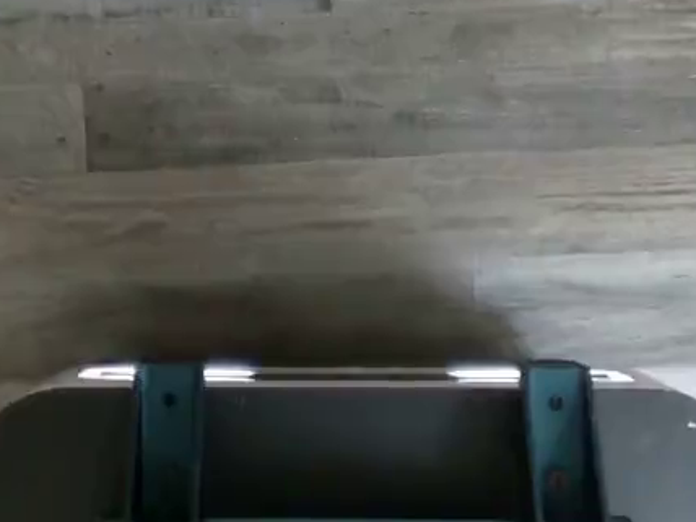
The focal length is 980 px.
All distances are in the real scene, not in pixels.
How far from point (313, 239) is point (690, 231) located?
363 mm

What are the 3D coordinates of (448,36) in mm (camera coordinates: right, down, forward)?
(96, -216, 942)

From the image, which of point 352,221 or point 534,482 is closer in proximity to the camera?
point 534,482

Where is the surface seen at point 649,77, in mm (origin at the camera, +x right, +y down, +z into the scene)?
(289, -177, 956)

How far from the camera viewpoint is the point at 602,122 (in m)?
0.955

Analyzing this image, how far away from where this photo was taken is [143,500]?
584 mm

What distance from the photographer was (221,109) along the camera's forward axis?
0.933 meters

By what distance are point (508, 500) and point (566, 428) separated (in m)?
0.062

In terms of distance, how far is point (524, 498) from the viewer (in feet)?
2.004

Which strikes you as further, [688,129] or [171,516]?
[688,129]

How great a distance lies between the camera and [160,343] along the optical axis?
0.941 metres

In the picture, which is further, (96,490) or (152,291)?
(152,291)

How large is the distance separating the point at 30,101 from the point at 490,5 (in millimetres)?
451

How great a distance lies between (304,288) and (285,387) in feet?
1.086

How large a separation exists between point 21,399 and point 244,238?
0.365 meters

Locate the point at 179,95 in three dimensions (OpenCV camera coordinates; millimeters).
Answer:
(-162, -159, 930)

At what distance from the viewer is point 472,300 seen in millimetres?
954

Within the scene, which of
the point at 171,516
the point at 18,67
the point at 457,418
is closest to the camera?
the point at 171,516

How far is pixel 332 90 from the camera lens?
36.93 inches

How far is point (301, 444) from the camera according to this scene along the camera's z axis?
0.618m

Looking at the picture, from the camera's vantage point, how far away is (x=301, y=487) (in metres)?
0.618

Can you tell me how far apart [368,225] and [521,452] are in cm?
37.0

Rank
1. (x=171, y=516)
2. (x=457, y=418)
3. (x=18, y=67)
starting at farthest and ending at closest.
(x=18, y=67)
(x=457, y=418)
(x=171, y=516)
